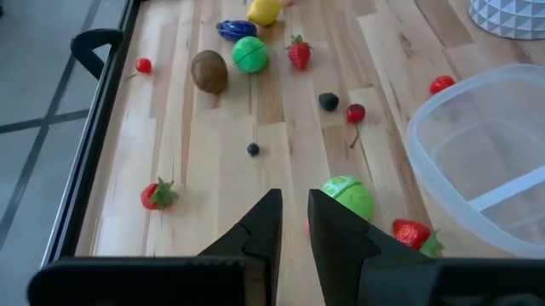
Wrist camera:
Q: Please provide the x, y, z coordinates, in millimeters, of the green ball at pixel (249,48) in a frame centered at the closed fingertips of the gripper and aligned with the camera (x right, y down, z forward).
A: (-45, -169, 272)
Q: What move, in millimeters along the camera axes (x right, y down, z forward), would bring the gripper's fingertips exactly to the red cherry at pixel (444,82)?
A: (194, -108, 219)
